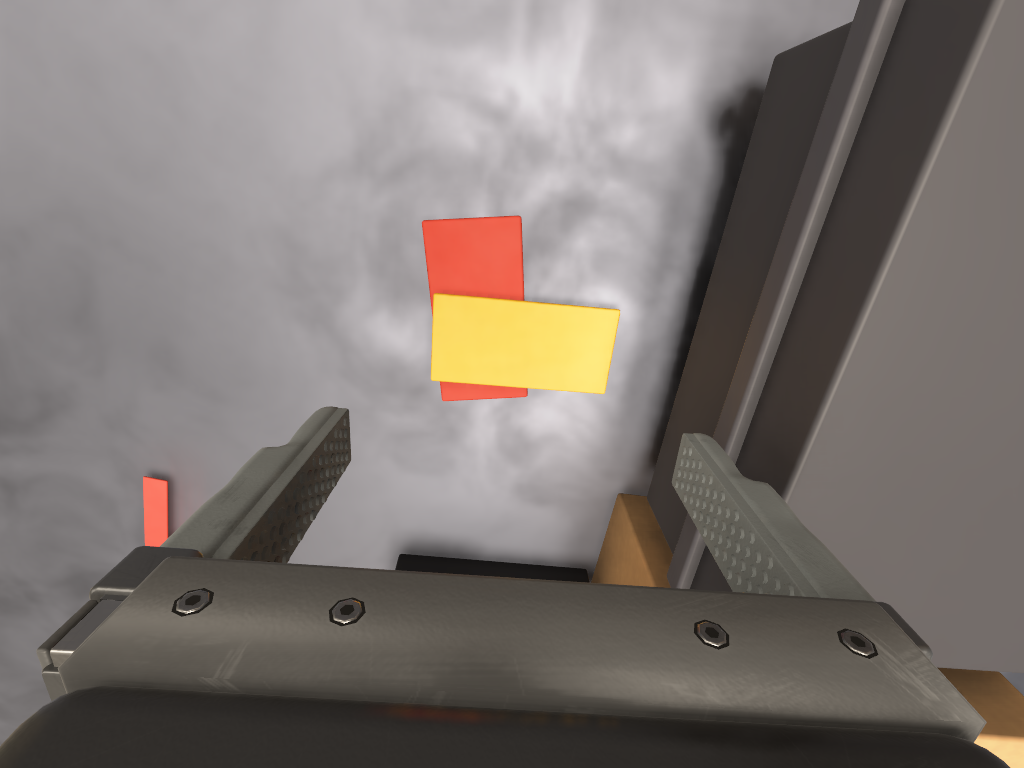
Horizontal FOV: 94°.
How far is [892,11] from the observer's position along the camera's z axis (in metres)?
0.132

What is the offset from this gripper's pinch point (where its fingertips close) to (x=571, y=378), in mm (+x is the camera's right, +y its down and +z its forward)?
(33, -24, 107)

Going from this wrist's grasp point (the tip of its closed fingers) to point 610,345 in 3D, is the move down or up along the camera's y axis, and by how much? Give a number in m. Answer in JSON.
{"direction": "up", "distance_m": 0.042}

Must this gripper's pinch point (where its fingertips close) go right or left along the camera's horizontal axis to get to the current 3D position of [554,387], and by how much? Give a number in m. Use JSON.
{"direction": "right", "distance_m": 0.023}

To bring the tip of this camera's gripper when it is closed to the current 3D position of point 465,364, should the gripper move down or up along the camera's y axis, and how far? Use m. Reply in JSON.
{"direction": "up", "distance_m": 0.032}

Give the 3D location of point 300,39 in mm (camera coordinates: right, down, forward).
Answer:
(-92, -151, 209)

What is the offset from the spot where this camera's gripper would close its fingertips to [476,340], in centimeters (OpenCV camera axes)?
(-2.0, -4.5, 9.7)

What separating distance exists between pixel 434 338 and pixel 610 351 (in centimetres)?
9.7

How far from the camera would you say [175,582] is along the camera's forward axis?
0.222 ft

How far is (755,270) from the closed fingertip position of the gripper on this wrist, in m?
0.120

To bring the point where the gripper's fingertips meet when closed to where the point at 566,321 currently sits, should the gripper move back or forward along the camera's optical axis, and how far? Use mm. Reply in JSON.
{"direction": "forward", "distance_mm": 94}

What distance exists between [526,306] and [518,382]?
0.044 meters

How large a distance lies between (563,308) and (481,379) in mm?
60

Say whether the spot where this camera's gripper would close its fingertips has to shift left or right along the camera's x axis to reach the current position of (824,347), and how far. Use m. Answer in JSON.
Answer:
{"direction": "right", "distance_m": 0.095}

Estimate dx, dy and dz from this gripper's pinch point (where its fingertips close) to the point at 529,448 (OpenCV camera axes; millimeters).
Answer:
(10, 18, 132)

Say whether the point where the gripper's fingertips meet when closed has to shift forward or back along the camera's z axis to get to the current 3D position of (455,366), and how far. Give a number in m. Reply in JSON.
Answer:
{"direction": "forward", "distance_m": 0.103}

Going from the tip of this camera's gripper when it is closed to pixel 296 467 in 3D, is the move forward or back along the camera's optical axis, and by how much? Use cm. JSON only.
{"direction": "back", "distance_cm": 4.1}

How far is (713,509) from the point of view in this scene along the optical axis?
0.134 m

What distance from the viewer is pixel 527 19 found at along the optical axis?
208 mm

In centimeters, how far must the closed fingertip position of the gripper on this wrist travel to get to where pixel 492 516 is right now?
16.6
